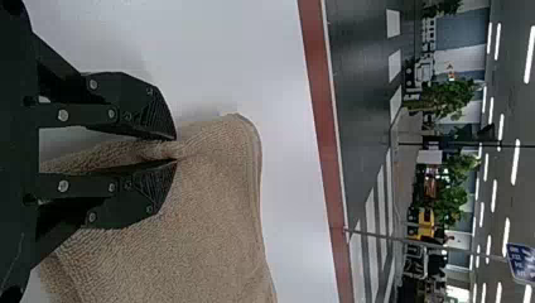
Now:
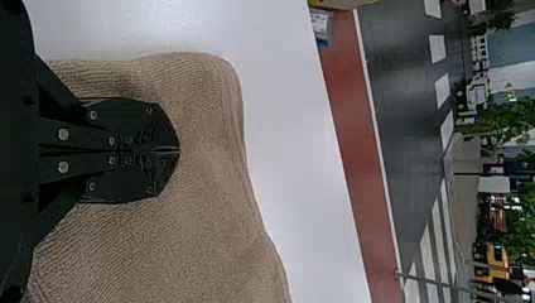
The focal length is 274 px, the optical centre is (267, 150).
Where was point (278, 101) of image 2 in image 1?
out of view
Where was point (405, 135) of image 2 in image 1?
[359, 104]
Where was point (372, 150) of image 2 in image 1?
[328, 114]
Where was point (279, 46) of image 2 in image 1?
out of view
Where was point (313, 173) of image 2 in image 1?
[273, 41]
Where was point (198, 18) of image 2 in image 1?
out of view
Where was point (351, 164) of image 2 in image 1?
hidden
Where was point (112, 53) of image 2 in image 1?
out of view
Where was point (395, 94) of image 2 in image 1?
[352, 62]
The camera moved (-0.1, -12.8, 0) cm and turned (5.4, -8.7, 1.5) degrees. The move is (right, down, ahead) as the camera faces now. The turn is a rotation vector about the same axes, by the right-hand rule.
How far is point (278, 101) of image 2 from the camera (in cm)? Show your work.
Match in image 1: out of view, so can't triangulate
Depth by eye ≈ 29.1 cm
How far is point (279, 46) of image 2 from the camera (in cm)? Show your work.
Match in image 1: out of view, so can't triangulate
Depth by eye ≈ 29.6 cm
